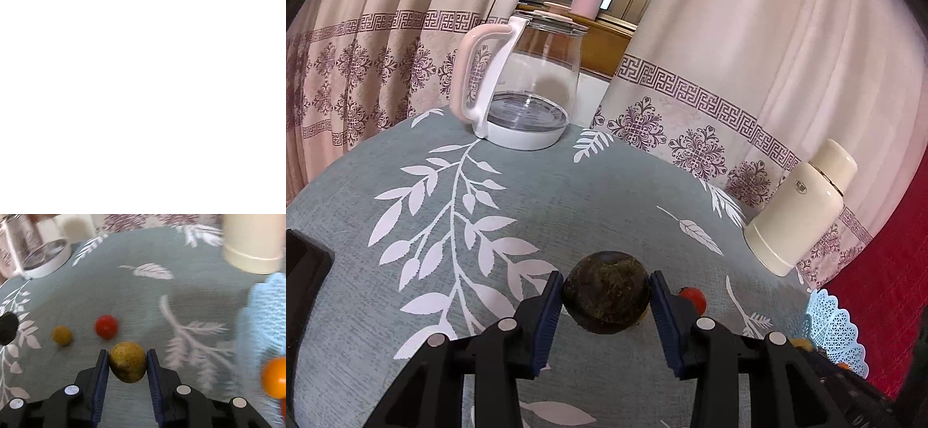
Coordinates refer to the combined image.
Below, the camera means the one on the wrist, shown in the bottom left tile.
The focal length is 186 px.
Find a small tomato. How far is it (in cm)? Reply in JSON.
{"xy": [106, 326], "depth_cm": 22.1}
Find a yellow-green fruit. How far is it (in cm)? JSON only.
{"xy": [128, 361], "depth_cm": 11.1}
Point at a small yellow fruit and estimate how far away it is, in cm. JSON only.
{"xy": [61, 335], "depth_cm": 23.3}
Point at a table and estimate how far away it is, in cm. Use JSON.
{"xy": [138, 294], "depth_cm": 27.3}
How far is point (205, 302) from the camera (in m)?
0.231
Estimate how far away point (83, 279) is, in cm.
35.1
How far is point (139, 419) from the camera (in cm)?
14.7
